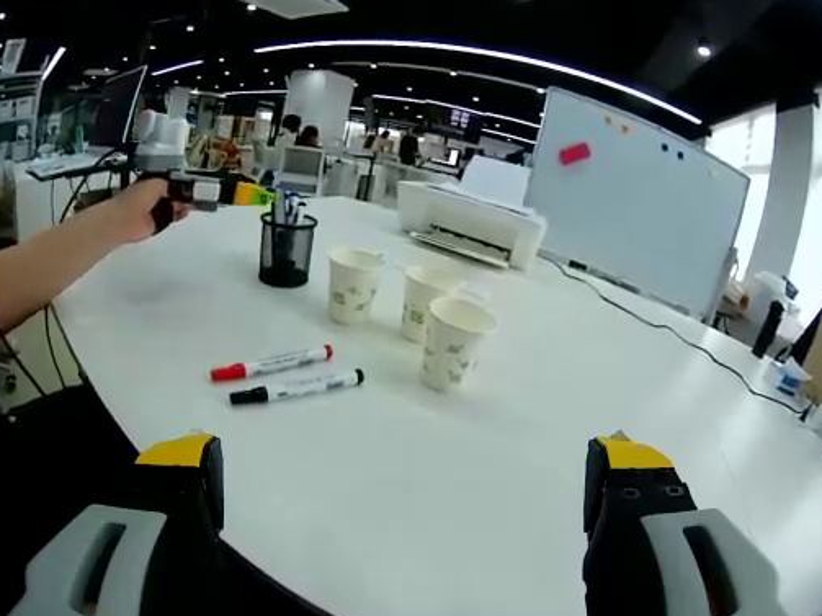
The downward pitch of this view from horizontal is 24°.
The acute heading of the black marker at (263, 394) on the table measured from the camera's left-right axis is 37°.
